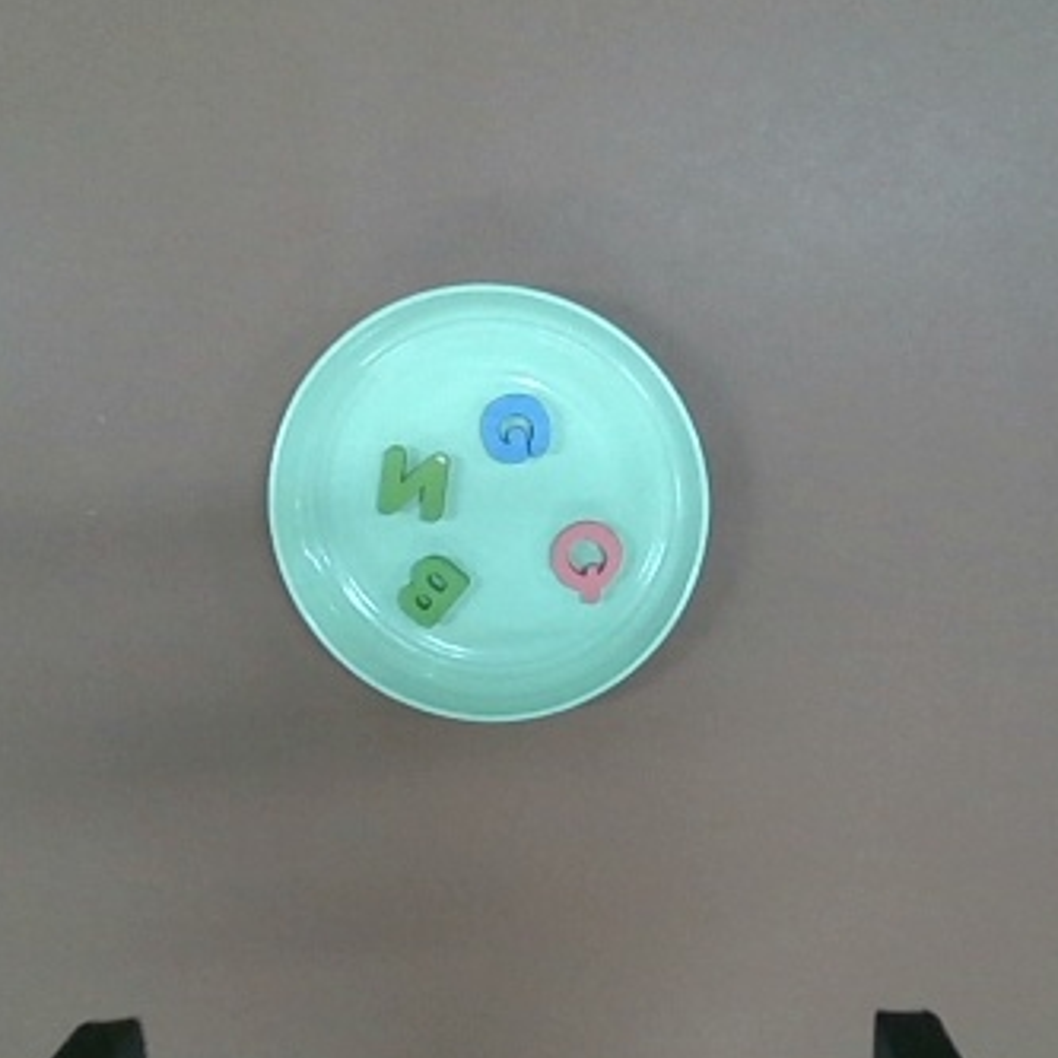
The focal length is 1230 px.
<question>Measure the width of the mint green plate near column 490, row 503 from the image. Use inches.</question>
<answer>7.7</answer>
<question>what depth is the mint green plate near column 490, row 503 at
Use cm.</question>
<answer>57.5</answer>
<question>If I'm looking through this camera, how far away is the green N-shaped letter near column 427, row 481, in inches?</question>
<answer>22.5</answer>
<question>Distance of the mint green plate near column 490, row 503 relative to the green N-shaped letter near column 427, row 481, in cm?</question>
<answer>3.1</answer>
